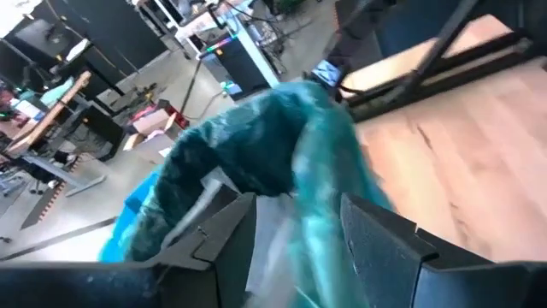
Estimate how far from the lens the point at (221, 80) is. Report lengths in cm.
It's 263.0 centimetres away.

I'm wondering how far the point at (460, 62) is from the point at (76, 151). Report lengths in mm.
About 4553 millimetres, straight-line.

